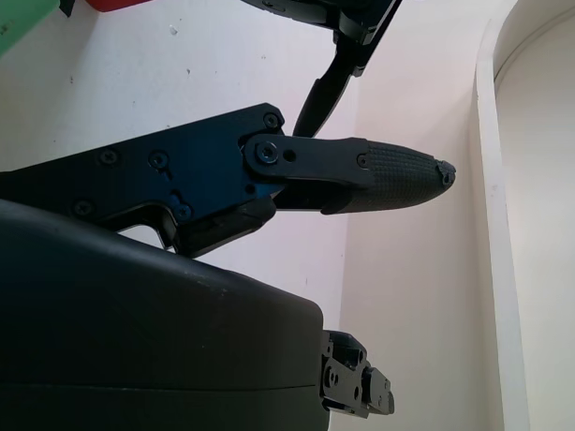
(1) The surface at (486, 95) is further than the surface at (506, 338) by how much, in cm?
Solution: 14.7 centimetres.
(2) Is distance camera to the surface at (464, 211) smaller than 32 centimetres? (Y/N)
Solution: N.
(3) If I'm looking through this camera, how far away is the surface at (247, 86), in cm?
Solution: 32.0 centimetres.
